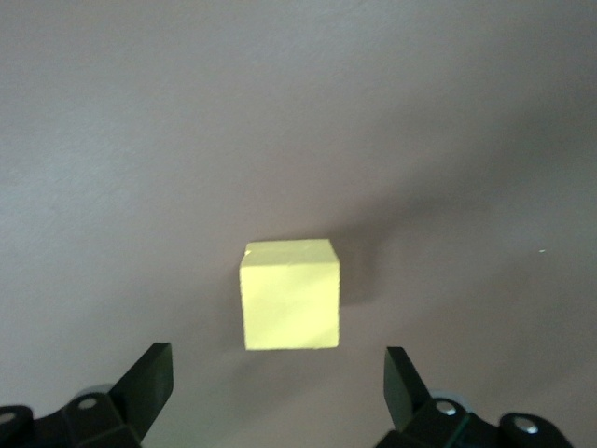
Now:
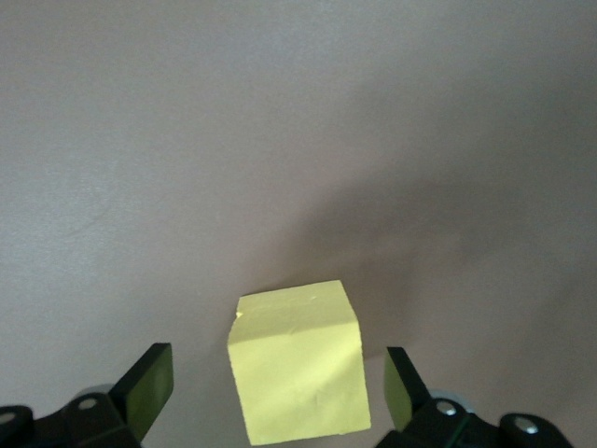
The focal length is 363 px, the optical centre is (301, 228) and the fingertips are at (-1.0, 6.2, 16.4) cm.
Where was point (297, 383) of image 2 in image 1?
[288, 304]
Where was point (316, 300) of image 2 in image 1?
[309, 248]
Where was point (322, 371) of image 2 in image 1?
[307, 296]
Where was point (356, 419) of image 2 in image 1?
[328, 338]
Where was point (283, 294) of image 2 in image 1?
[282, 243]
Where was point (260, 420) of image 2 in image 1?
[256, 330]
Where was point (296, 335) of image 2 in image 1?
[292, 267]
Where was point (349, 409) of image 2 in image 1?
[323, 329]
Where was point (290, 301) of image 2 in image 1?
[288, 248]
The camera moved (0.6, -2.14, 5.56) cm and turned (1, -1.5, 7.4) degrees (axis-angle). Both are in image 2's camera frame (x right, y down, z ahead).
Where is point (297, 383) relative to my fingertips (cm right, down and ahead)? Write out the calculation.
In image 1: (288, 304)
Lens distortion: small
With the camera's turn undone = (288, 304) rotated by (-1, 1.5, -7.4) degrees = (308, 311)
Disparity in y = 311 - 383 = -72 px
Pixels from centre = 311 - 228 = 83 px
Depth = (focal length * move down - pixels from centre * move ahead) / disparity = (363 * (-2.14) - 83 * 5.56) / (-72) = (-776.82 - 461.48) / (-72) = -1238.3 / (-72) = 17.2 cm
Right of the camera = (x - centre x) * depth / focal length = (297 - 301) * 17.2 / 363 = -0.2 cm
Down from the camera = (y - centre y) * depth / focal length = (383 - 228) * 17.2 / 363 = 7.3 cm
From the fingertips = (right, down, depth) - fingertips = (-0.2, 7.3, 17.2) - (-1.0, 6.2, 16.4) = (0.8, 1.1, 0.8) cm
If I closed now, would that point be between the fingertips? maybe
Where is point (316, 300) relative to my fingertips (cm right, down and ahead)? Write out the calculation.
In image 1: (309, 248)
Lens distortion: small
With the camera's turn undone = (309, 248) rotated by (-1, 1.5, -7.4) degrees = (321, 253)
Disparity in y = 253 - 300 = -47 px
Pixels from centre = 253 - 228 = 25 px
Depth = (focal length * move down - pixels from centre * move ahead) / disparity = (363 * (-2.14) - 25 * 5.56) / (-47) = (-776.82 - 139) / (-47) = -915.82 / (-47) = 19.5 cm
Right of the camera = (x - centre x) * depth / focal length = (316 - 301) * 19.5 / 363 = 0.8 cm
Down from the camera = (y - centre y) * depth / focal length = (300 - 228) * 19.5 / 363 = 3.9 cm
From the fingertips = (right, down, depth) - fingertips = (0.8, 3.9, 19.5) - (-1.0, 6.2, 16.4) = (1.8, -2.3, 3.1) cm
If I closed now, would that point be between the fingertips? no
